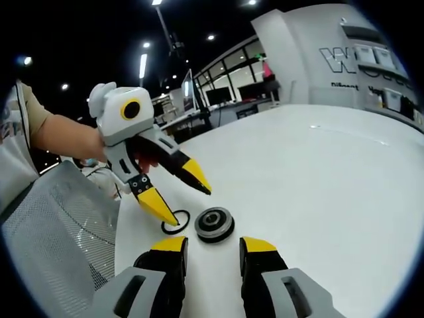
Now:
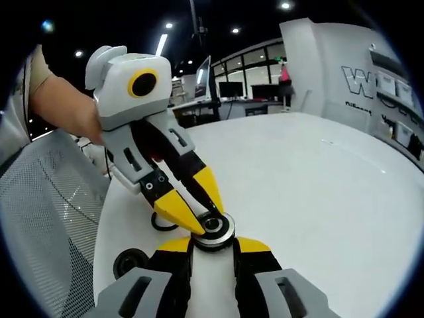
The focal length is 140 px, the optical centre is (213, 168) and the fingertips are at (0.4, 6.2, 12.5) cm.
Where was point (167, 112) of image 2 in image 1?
[154, 127]
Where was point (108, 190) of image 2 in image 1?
[120, 209]
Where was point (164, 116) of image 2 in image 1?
[153, 130]
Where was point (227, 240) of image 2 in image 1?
[227, 231]
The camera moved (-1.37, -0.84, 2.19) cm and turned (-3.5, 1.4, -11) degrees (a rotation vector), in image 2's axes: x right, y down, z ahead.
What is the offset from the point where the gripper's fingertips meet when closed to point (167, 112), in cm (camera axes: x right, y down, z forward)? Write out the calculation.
Match in image 1: (154, 127)
Lens distortion: small
Without the rotation = (154, 127) rotated by (3.5, -1.4, 11) degrees = (159, 106)
Shift in x = 159 − 167 = -8 px, too small to triangulate
Depth ≈ 14.3 cm
Right of the camera ≈ -5.1 cm
Down from the camera ≈ -6.3 cm
Offset = (right, down, depth) − fingertips = (-5.1, -6.3, 14.3) − (0.4, 6.2, 12.5) = (-5.5, -12.5, 1.8) cm
Is that point where the fingertips would close? no
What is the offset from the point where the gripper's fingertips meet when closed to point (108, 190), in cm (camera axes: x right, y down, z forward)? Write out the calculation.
Match in image 1: (120, 209)
Lens distortion: too large to triangulate
Depth ≈ 22.0 cm
Right of the camera ≈ -20.8 cm
Down from the camera ≈ 4.4 cm
Offset = (right, down, depth) − fingertips = (-20.8, 4.4, 22.0) − (0.4, 6.2, 12.5) = (-21.2, -1.8, 9.5) cm
Is that point where the fingertips would close? no
